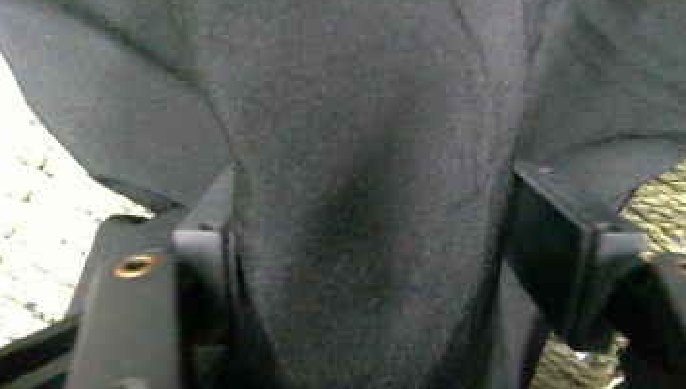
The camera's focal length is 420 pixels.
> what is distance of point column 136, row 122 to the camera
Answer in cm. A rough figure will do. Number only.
11
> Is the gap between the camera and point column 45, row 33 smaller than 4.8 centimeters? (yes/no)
no
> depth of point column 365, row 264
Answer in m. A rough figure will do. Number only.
0.07
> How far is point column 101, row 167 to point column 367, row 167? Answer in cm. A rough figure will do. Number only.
8
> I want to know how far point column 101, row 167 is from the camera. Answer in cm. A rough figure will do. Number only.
11
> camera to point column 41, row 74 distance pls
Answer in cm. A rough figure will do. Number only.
11
